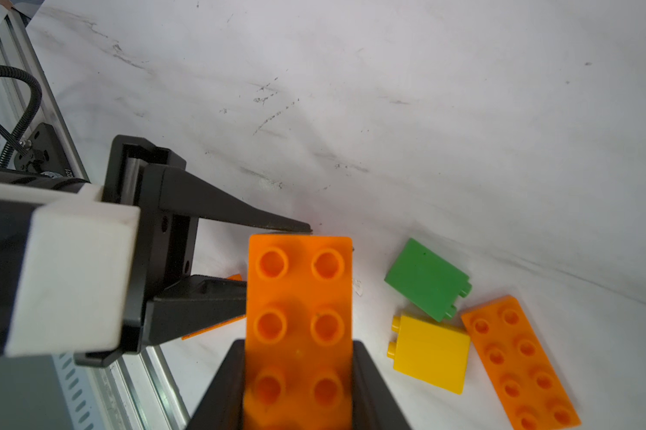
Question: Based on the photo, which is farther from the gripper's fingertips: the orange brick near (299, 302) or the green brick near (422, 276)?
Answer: the green brick

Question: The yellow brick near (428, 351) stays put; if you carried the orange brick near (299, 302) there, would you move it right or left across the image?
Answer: right

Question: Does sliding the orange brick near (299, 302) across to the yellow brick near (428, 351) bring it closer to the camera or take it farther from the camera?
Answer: farther

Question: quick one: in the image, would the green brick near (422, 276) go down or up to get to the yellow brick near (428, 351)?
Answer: down

